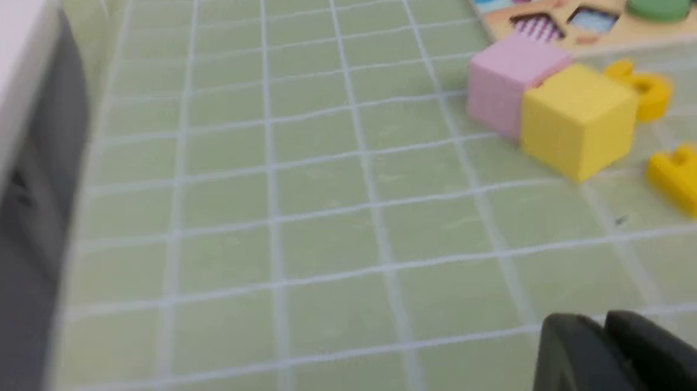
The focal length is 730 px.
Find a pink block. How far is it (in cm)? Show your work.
Position in the image: (517, 64)
Edge pixels: (479, 120), (535, 40)
Apparent span = √((535 - 479)² + (120 - 40)²) = 98 px
Physical span ≈ 4.9 cm
Distance = focal length × physical span / apparent span = 730 × 4.9 / 98 = 36.5 cm
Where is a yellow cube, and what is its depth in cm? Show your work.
Position in the image: (578, 118)
Edge pixels: (524, 96), (630, 147)
Apparent span = √((630 - 524)² + (147 - 96)²) = 118 px
Physical span ≈ 5.5 cm
Distance = focal length × physical span / apparent span = 730 × 5.5 / 118 = 34.0 cm
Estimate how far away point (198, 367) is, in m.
0.296
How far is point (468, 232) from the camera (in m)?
0.335
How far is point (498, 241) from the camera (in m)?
0.328
